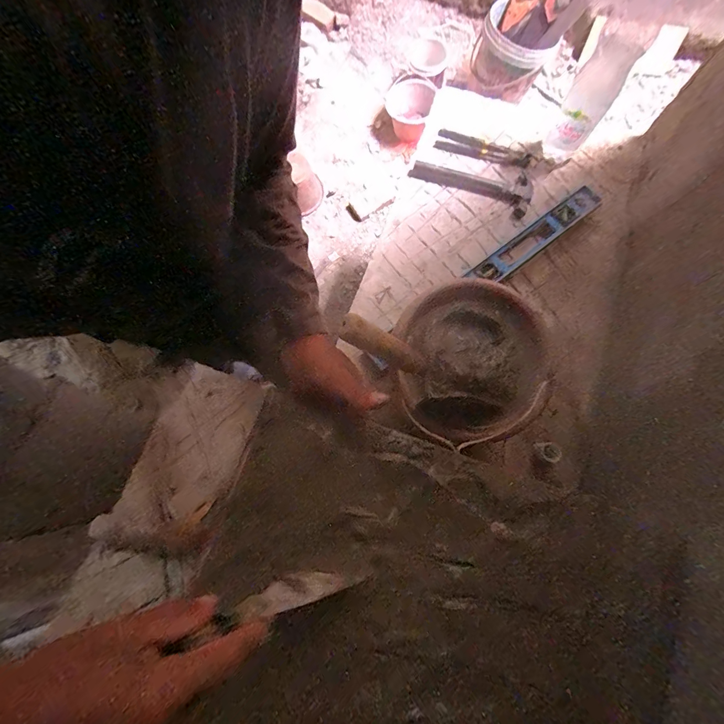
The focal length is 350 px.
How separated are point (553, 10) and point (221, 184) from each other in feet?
6.984

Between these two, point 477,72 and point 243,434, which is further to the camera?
point 477,72

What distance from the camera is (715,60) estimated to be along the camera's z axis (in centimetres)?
74.4

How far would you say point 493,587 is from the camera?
37.7 cm

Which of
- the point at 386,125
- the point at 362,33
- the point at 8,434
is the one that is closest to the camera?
the point at 8,434

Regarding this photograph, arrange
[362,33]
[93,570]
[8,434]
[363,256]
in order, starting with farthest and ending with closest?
[362,33] → [363,256] → [8,434] → [93,570]

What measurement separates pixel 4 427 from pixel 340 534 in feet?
2.834

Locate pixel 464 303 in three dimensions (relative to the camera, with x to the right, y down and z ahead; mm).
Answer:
(167, -96, 575)

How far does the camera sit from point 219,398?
488 mm

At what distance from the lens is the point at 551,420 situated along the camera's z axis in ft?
2.155

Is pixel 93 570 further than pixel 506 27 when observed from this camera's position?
No

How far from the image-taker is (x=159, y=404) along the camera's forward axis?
0.496m

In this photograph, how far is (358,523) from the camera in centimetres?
37.1

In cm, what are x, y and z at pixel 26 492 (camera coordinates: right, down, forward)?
(-73.0, 28.4, 76.5)

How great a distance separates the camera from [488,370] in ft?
1.749

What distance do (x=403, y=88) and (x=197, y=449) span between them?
211.6cm

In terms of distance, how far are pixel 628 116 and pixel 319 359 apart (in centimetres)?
270.4

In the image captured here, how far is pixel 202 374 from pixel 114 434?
6.20 inches

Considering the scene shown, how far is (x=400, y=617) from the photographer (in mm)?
362

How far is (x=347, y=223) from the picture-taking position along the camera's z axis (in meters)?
1.685

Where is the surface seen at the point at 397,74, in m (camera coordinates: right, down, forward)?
(0.192, -1.559, 1.907)

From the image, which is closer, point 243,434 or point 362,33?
point 243,434

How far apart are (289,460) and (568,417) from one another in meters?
0.528
